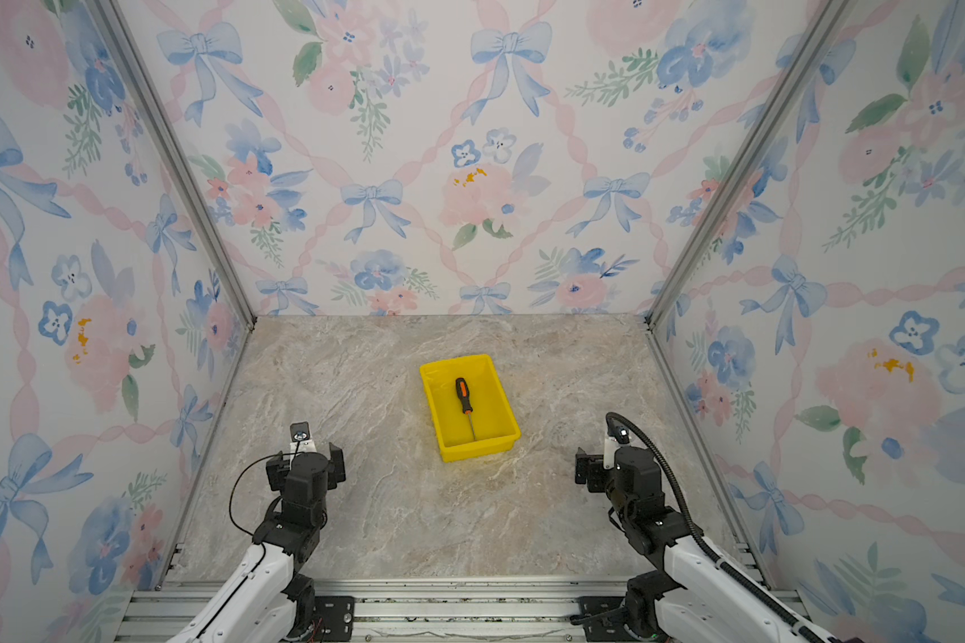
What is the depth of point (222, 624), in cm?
47.7
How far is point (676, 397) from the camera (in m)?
1.079
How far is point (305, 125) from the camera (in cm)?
86.0
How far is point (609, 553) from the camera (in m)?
0.830
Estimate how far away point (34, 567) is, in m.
0.578
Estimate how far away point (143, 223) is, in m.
0.816
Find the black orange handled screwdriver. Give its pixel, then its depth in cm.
(462, 388), 103.8 cm
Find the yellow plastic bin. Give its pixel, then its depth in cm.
(496, 428), 99.9 cm
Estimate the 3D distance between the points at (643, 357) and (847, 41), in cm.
68.8
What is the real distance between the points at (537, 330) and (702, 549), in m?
0.719
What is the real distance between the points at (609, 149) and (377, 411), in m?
0.777
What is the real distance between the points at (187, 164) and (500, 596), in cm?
108.5
